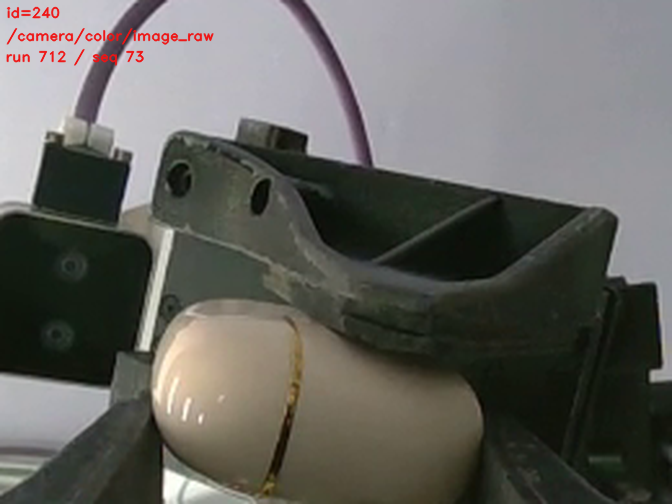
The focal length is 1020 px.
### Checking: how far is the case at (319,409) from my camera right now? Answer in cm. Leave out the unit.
12.3

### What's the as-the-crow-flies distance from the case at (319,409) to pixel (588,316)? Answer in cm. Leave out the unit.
6.7

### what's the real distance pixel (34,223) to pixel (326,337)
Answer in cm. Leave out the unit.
14.2

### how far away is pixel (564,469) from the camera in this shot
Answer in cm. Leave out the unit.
11.4

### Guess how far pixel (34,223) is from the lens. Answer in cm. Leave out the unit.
25.0

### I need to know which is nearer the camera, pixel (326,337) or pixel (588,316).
pixel (326,337)

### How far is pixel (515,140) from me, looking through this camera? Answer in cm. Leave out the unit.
71.7

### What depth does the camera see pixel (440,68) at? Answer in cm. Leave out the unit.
69.7

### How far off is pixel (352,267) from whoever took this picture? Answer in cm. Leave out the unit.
14.0

